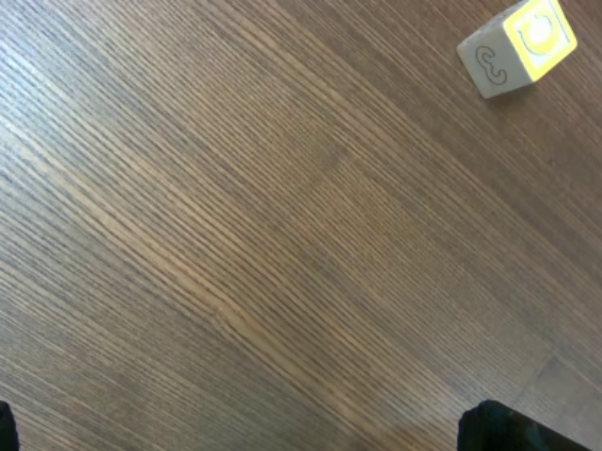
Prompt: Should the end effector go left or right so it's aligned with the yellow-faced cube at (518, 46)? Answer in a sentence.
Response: Relative to the end effector, the yellow-faced cube at (518, 46) falls on the right.

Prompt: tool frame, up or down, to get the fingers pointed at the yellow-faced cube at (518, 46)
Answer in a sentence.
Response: In the tool frame, the vertical direction toward the yellow-faced cube at (518, 46) is up.

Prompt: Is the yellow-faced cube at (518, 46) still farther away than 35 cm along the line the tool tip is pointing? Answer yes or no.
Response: No.

